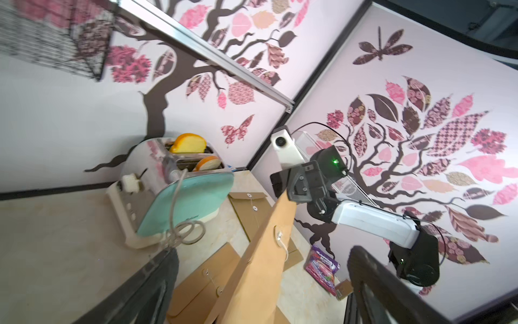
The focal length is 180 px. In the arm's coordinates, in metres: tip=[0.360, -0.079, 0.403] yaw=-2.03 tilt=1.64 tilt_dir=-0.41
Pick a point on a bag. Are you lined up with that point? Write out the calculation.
Bag: at (257, 266)
Where the gripper would land if it went straight down: below the picture
Gap right in the picture ~ 0.036 m
Gap up in the picture ~ 0.050 m
Picture right, in the arm's axes = (cos(yaw), sin(yaw)) = (cos(-2.03), sin(-2.03)) = (-0.443, -0.896)
Picture up, in the arm's axes = (-sin(yaw), cos(yaw)) = (0.896, -0.443)
Move = gap right * picture right + gap up * picture up = 0.036 * (-0.443, -0.896) + 0.050 * (0.896, -0.443) = (0.029, -0.054) m
Target = tip + move = (0.360, -0.079) + (0.029, -0.054) = (0.389, -0.133) m
Length of the move = sqrt(0.029**2 + (-0.054)**2) = 0.061 m
Lined up (within 0.02 m)? 0.061 >= 0.02, so no
